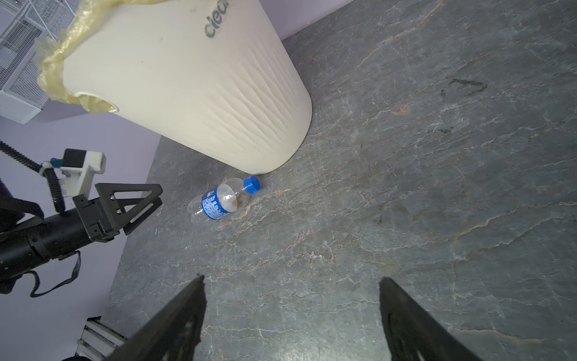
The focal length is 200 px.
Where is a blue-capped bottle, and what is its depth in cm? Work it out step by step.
Position in the image: (227, 198)
Edge pixels: (190, 215), (258, 181)
Apparent span = √((258 − 190)² + (215 − 181)²) = 76 px
Physical span ≈ 15.6 cm
Depth = focal length × physical span / apparent span = 200 × 15.6 / 76 = 41.1 cm
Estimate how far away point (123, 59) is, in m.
0.180
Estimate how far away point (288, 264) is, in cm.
32.4
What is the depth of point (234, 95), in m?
0.255
